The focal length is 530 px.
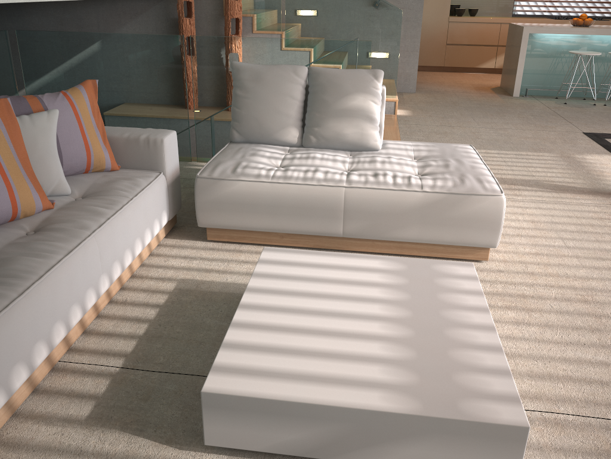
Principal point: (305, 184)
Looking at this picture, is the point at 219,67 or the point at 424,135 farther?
the point at 424,135

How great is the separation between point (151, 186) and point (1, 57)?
2230 mm

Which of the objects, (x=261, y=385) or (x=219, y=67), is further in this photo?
(x=219, y=67)

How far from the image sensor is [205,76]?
3.97 m

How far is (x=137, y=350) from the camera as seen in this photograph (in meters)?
2.04

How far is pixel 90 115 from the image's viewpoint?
8.82 feet

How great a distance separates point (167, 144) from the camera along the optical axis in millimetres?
2808

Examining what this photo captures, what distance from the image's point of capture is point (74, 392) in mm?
1825

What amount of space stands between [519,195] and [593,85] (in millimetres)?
3895

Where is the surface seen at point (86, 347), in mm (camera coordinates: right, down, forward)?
(-851, 631, 2052)

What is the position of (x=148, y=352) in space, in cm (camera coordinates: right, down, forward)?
(-60, 64, 203)

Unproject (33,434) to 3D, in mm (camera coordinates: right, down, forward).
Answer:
(-853, 781, 1651)

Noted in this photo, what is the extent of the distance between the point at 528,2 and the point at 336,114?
298 inches

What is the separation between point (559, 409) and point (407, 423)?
69 centimetres

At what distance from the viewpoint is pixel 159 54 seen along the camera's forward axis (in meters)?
3.95

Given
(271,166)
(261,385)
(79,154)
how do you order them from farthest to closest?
1. (271,166)
2. (79,154)
3. (261,385)

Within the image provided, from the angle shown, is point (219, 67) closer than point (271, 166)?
No

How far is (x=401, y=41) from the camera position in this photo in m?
6.99

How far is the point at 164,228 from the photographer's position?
2.91m

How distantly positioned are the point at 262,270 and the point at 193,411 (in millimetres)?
594

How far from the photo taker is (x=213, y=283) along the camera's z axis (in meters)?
2.51

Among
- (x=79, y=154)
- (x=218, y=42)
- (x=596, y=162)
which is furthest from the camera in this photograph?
(x=596, y=162)

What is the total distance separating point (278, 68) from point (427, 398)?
2.25 meters
